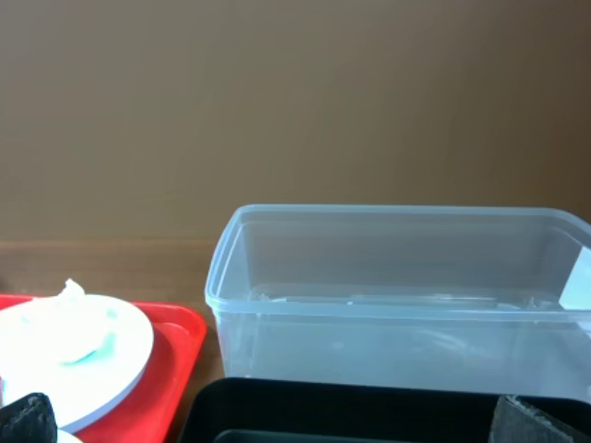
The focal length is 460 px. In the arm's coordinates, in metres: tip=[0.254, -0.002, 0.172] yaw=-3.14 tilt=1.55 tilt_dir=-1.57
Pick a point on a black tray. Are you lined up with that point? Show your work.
Black tray: pixel (296, 442)
Where the gripper would land, going straight down: below the picture
Error right in the picture ≈ 0.014 m
Error up in the picture ≈ 0.156 m
Picture right, in the arm's axes = (cos(yaw), sin(yaw)) = (cos(-3.14), sin(-3.14)) = (-1.000, -0.002)
Picture up, in the arm's axes = (-sin(yaw), cos(yaw)) = (0.002, -1.000)
Move = error right * picture right + error up * picture up = 0.014 * (-1.000, -0.002) + 0.156 * (0.002, -1.000) = (-0.014, -0.156) m
Goal = tip + move = (0.254, -0.002) + (-0.014, -0.156) = (0.240, -0.158) m
Length of the move = sqrt((-0.014)^2 + (-0.156)^2) = 0.157 m
Lined up (within 0.02 m)? 0.157 >= 0.02, so no
